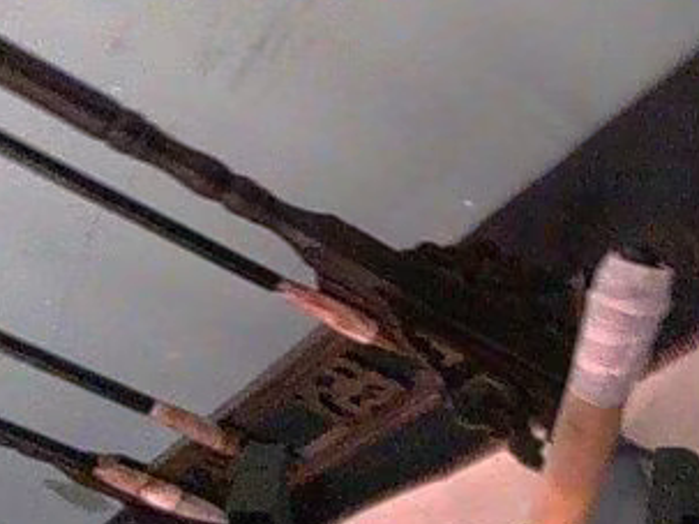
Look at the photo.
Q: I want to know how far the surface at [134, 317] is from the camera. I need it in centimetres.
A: About 68.0 cm
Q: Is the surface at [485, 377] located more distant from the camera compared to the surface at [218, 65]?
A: No
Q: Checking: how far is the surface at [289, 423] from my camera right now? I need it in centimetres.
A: About 41.4 cm
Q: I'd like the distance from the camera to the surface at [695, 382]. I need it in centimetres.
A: About 30.9 cm
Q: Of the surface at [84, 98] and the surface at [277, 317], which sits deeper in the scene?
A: The surface at [277, 317]
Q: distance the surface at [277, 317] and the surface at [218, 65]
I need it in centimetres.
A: About 22.5 cm
